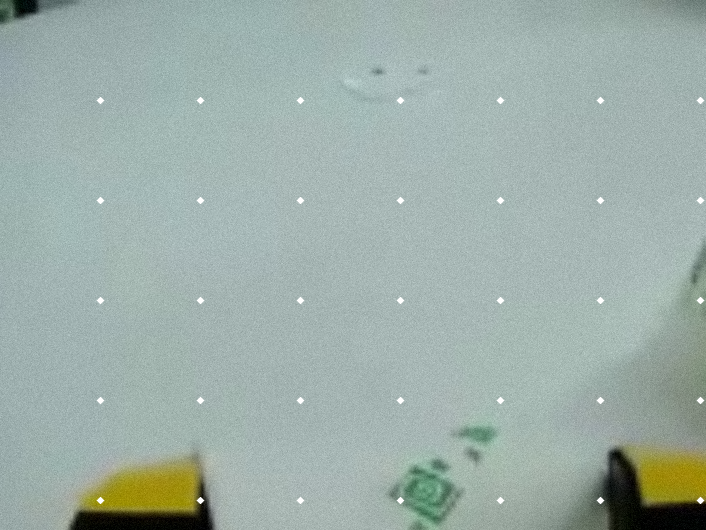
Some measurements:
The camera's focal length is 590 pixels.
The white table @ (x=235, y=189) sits 32.2 centimeters from the camera.
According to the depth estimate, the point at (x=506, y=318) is 23.2 centimeters from the camera.
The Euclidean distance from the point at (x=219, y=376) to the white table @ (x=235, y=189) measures 13.4 centimeters.
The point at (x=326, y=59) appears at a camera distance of 47.9 centimeters.
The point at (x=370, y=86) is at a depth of 42.4 centimeters.
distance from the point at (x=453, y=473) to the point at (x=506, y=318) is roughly 14.1 centimeters
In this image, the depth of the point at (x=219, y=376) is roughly 22.0 centimeters.
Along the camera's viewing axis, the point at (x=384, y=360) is 22.1 centimeters out.
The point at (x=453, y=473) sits 10.0 centimeters from the camera.
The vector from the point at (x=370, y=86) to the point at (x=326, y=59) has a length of 7.8 centimeters.
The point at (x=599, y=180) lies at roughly 30.6 centimeters from the camera.
